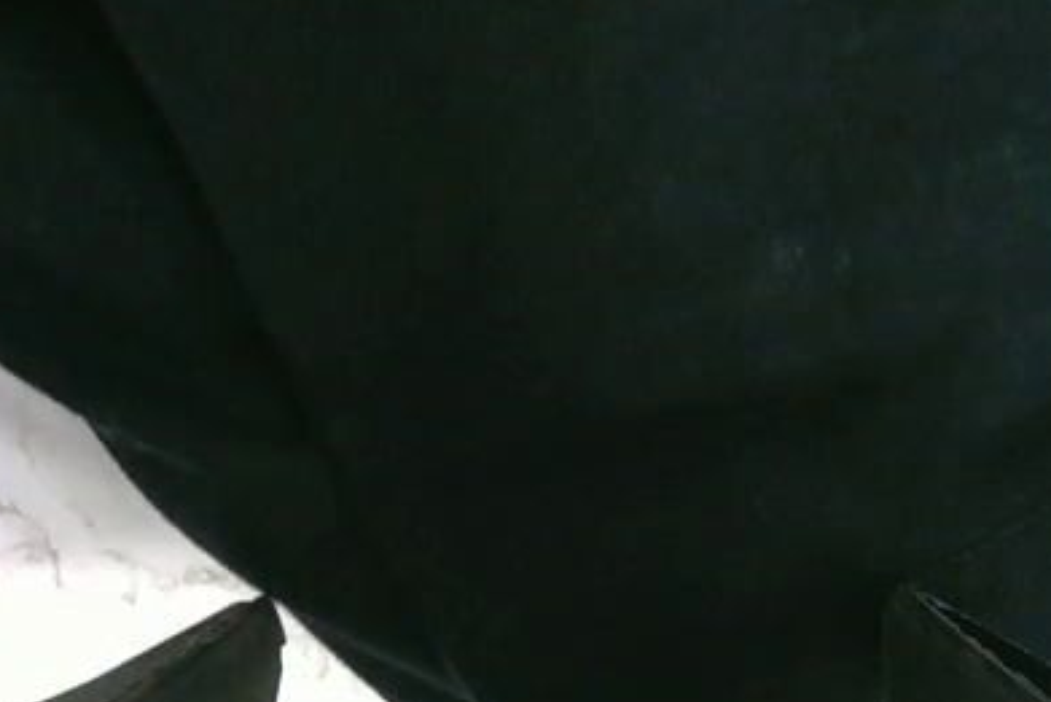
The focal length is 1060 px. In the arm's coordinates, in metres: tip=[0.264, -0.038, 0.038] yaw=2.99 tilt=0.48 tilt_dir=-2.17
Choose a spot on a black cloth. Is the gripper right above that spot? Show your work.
Black cloth: at (606, 262)
Spot straight below the gripper: (576, 619)
Gap right in the picture ~ 0.004 m
Gap up in the picture ~ 0.052 m
Picture right, in the arm's axes = (cos(yaw), sin(yaw)) = (cos(2.99), sin(2.99)) = (-0.989, 0.151)
Picture up, in the arm's axes = (-sin(yaw), cos(yaw)) = (-0.151, -0.989)
Move = gap right * picture right + gap up * picture up = 0.004 * (-0.989, 0.151) + 0.052 * (-0.151, -0.989) = (-0.012, -0.051) m
Goal = tip + move = (0.264, -0.038) + (-0.012, -0.051) = (0.252, -0.089) m
Length of the move = sqrt((-0.012)**2 + (-0.051)**2) = 0.052 m
Lined up (within 0.02 m)? 0.052 >= 0.02, so no
